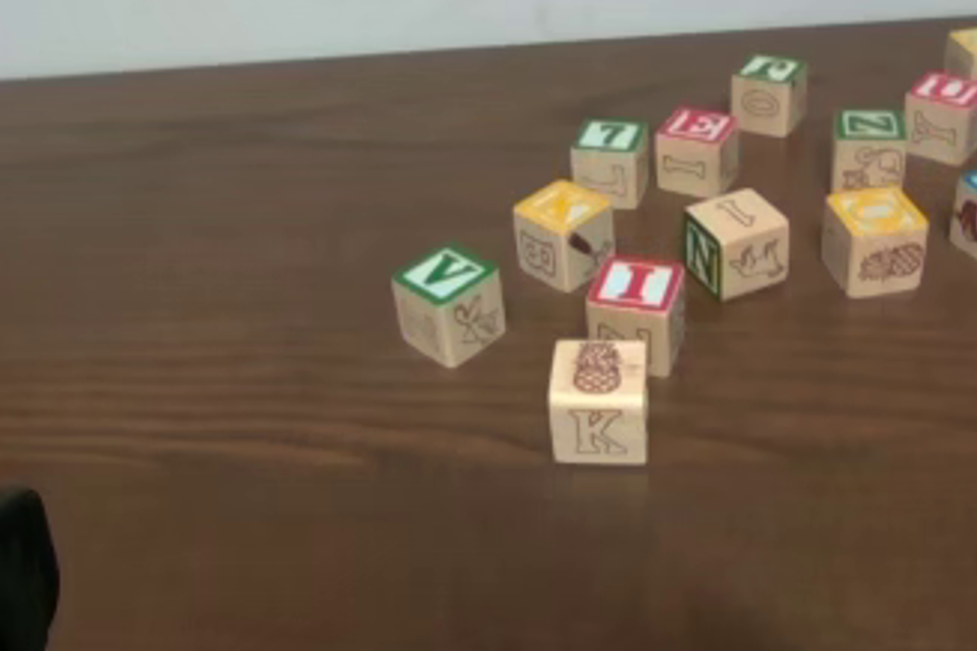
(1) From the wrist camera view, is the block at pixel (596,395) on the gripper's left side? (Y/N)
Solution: N
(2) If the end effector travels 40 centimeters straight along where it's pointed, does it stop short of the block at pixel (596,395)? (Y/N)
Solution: N
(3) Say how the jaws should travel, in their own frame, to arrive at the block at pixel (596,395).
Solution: right 2.7 centimeters; down 11.6 centimeters; forward 17.5 centimeters
